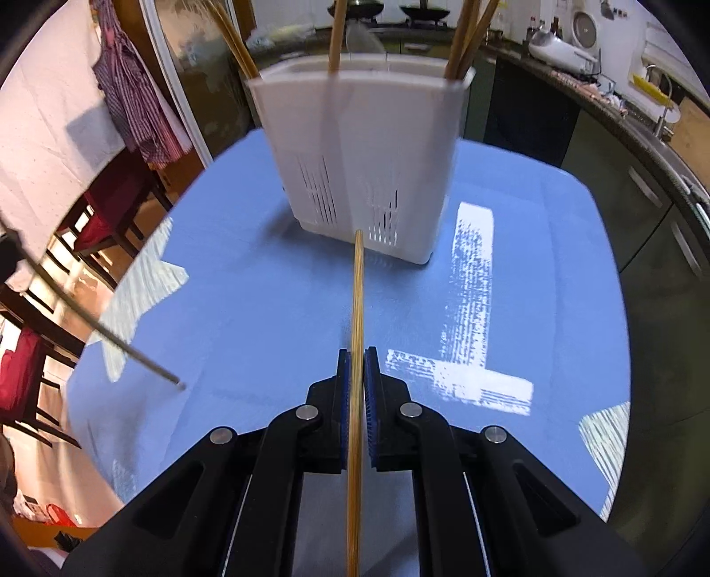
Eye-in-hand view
The camera is separated from the point at (427, 422) by 2.9 in.
Of the point at (221, 266) and the point at (337, 215), nearest the camera position is the point at (337, 215).
The point at (313, 262) has a depth from the camera of 9.8 in.
Of the point at (362, 523) and the point at (399, 82), the one farther from the camera is the point at (362, 523).
The vector from the point at (313, 262) to the point at (362, 523) has a length of 8.6 in.
A straight line from the point at (399, 82) to the point at (463, 445) would be 6.1 in long.
The camera sees the point at (463, 445) at a depth of 2.7 in.
